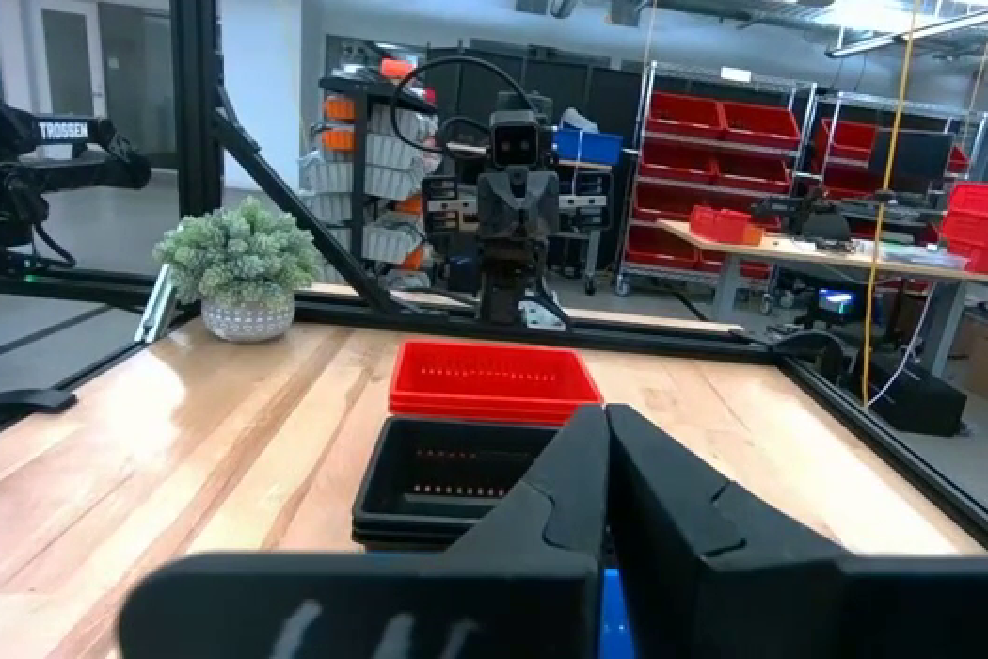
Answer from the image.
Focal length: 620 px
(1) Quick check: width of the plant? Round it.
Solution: Around 0.1 meters
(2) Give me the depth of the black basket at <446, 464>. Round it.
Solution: Around 0.4 meters
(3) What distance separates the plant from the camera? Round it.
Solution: Around 0.6 meters
